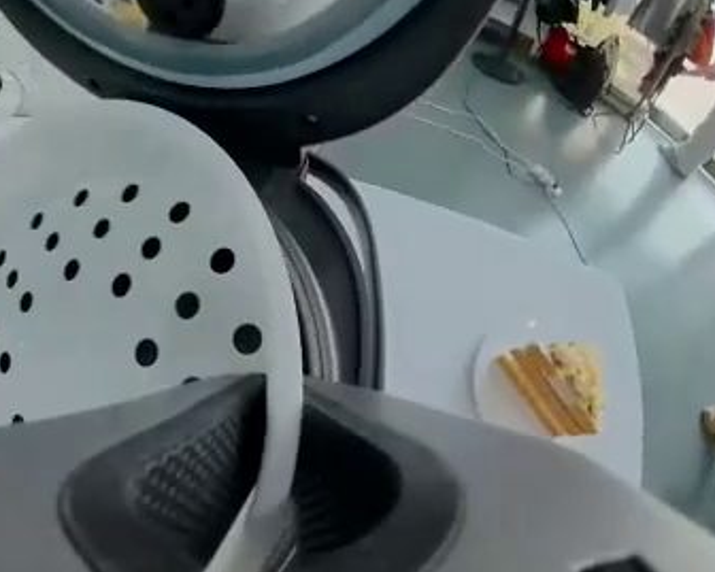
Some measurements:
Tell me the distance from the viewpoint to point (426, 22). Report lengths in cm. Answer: It's about 8.7 centimeters away.
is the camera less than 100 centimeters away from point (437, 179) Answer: no
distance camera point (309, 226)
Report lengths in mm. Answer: It's roughly 175 millimeters from the lens.
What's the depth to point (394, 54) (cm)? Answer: Somewhere near 9.9 centimeters.
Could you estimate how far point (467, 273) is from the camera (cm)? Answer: Estimated at 38.0 centimeters.
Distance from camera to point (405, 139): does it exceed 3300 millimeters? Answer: no
